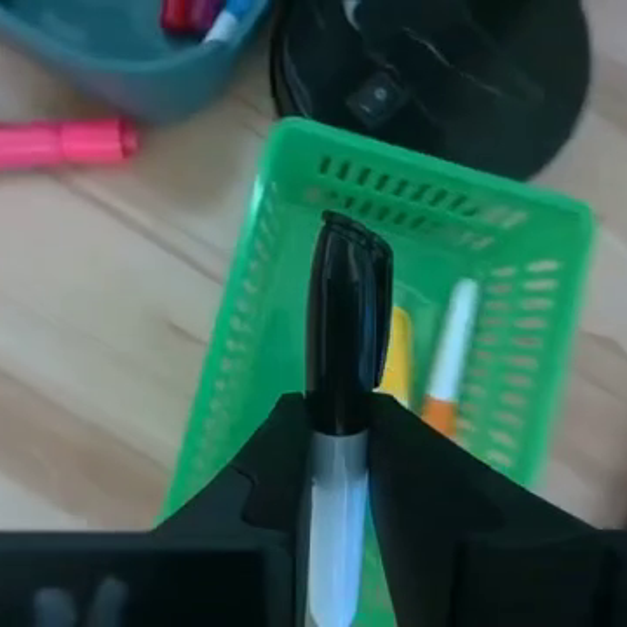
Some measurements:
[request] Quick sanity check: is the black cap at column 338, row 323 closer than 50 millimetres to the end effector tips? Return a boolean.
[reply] True
